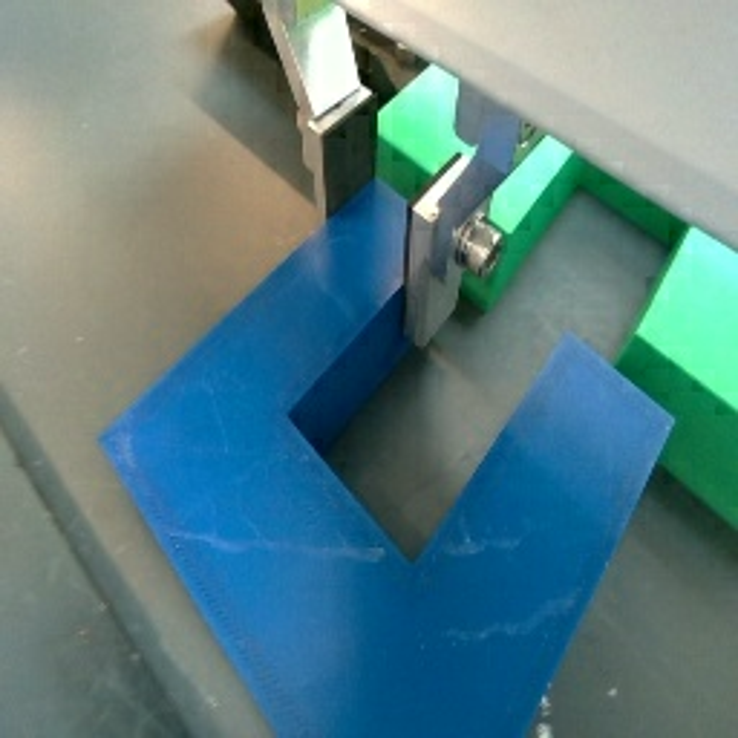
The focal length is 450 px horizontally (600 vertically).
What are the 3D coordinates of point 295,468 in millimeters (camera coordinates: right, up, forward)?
(-16, -18, 110)

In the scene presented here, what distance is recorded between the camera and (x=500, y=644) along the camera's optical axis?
93mm

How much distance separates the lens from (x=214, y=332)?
0.128 meters

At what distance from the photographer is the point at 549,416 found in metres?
0.117

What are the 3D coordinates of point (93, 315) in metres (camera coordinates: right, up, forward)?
(-0.096, 0.014, 0.160)

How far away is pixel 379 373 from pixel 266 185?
88 millimetres

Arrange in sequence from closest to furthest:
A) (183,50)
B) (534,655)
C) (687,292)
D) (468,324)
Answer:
(534,655)
(687,292)
(468,324)
(183,50)

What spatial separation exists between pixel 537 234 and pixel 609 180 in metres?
0.041

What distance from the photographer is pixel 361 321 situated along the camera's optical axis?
5.15 inches

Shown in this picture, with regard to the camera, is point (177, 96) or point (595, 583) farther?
point (177, 96)

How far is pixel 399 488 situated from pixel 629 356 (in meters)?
0.072

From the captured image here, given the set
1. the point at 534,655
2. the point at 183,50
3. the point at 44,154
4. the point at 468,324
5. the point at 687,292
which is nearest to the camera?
the point at 534,655

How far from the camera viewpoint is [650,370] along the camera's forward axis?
0.412 ft

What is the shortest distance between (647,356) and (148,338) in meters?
0.157

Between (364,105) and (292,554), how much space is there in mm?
101

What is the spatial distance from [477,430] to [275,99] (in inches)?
6.02

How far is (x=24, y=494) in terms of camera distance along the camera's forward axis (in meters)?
0.122

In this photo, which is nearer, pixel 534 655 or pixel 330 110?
pixel 534 655

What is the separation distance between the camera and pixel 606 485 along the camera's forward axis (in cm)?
10.8

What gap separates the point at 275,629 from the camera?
0.310ft

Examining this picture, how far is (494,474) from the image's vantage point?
0.110 m

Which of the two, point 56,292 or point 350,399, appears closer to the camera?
point 350,399

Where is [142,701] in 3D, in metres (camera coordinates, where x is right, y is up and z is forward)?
(-0.051, -0.058, 0.103)
